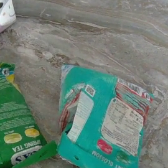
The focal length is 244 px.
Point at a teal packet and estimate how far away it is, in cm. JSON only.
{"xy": [103, 126], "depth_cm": 25.6}
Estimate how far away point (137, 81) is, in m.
0.347
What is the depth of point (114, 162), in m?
0.243
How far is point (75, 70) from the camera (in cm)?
30.4
